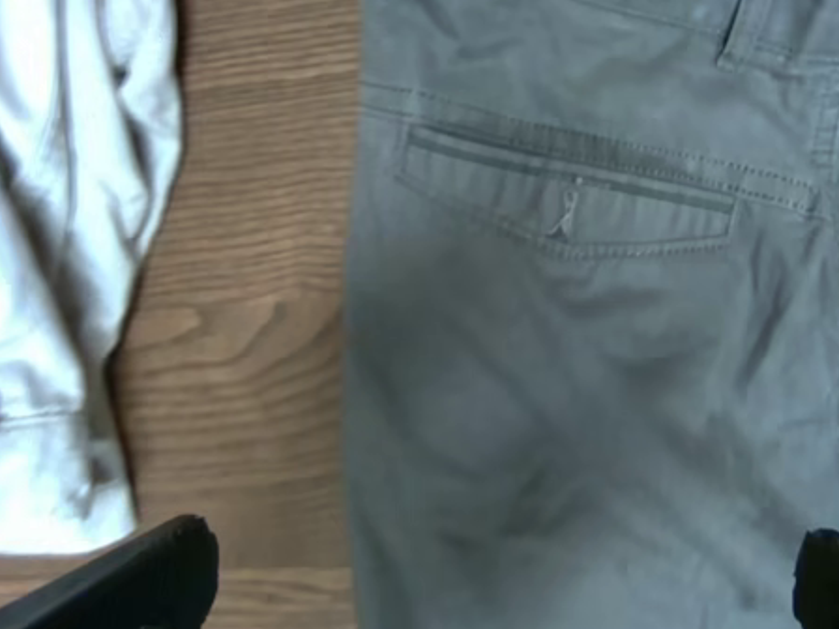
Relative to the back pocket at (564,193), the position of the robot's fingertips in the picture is lower.
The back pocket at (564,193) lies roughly 7 inches from the fingertips.
